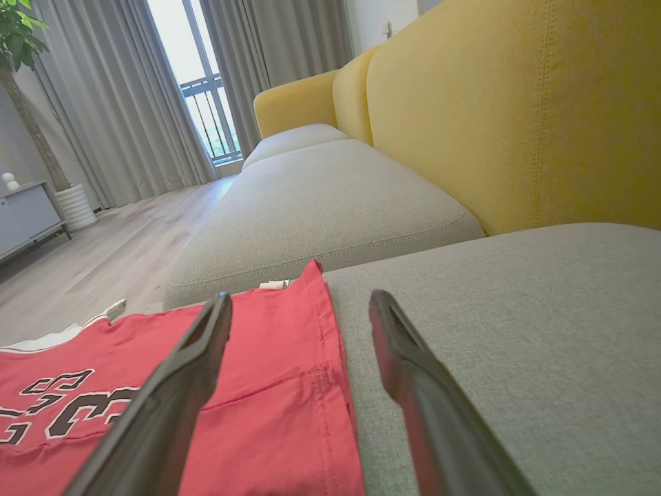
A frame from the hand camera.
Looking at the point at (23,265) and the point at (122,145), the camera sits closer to the point at (23,265).
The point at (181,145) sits 11 ft from the camera.
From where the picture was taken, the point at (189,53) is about 11 ft away.
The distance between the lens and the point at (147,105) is 11 ft.
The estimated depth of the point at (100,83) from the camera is 10 ft.
